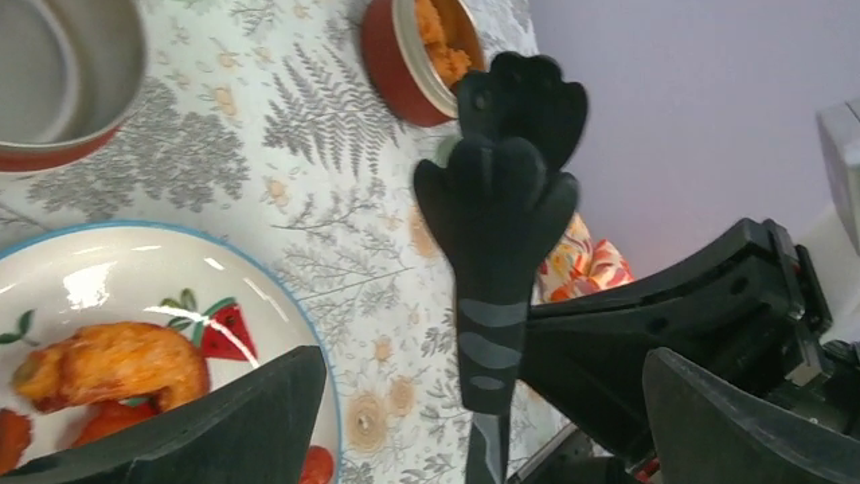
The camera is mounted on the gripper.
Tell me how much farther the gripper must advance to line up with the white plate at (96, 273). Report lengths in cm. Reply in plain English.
To be level with the white plate at (96, 273), the gripper must still advance 8.2 centimeters.

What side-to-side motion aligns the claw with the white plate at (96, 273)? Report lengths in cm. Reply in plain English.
Measured sideways from the fingers, the position of the white plate at (96, 273) is 17.1 centimeters left.

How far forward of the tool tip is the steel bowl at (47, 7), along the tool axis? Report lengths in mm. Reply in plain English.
Depth-wise, along the approach, the steel bowl at (47, 7) lies in front of the fingers by 167 millimeters.

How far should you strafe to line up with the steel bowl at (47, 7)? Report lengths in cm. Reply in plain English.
The side offset from the fingertips to the steel bowl at (47, 7) works out to 19.0 centimeters left.

